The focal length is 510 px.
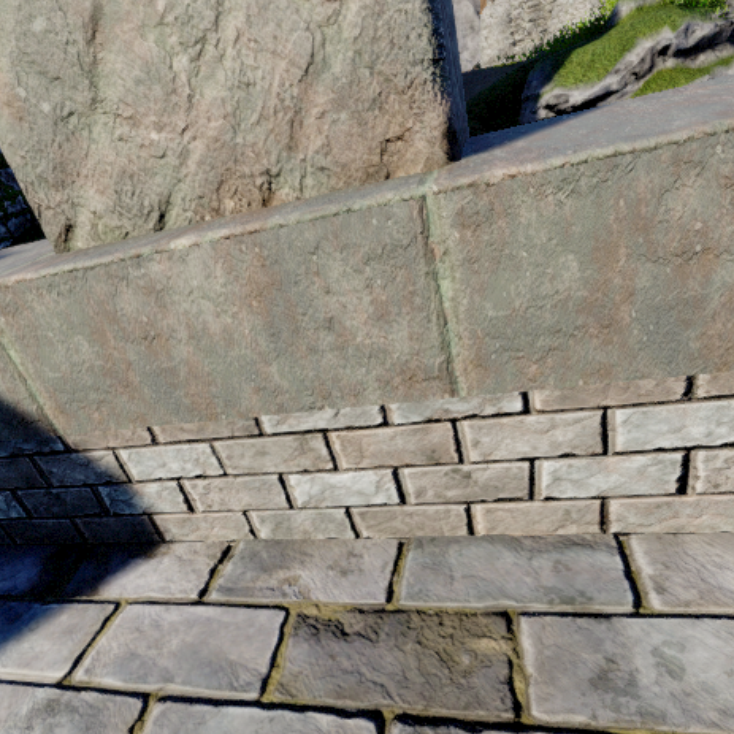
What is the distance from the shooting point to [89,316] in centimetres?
144

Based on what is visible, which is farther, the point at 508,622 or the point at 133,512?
the point at 133,512

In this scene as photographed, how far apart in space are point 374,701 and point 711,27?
20430 mm

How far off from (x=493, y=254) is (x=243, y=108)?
0.78 meters

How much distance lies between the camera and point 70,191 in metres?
1.57

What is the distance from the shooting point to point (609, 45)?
1541cm

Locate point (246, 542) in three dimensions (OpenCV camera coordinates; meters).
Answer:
(-0.43, 0.63, 1.77)

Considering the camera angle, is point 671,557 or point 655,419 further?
point 671,557

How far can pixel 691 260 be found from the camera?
108cm

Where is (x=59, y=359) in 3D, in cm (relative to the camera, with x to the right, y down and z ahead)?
(-94, -2, 153)

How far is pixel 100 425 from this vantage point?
1638 millimetres

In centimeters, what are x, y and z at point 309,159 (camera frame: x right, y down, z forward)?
(-16, -56, 139)

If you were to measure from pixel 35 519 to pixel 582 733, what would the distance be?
78.9 inches

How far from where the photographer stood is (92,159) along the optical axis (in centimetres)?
150

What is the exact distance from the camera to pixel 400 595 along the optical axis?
1.44 metres

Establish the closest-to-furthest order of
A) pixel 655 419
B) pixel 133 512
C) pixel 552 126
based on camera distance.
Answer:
pixel 655 419 → pixel 552 126 → pixel 133 512

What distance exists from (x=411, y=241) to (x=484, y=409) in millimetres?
489

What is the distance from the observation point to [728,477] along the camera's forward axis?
4.33 feet

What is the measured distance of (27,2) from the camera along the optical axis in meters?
1.34

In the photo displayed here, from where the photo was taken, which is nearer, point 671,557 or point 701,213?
point 701,213

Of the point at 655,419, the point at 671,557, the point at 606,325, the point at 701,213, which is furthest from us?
the point at 671,557

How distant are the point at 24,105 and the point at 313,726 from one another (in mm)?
1837

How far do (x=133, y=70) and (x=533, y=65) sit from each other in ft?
68.0
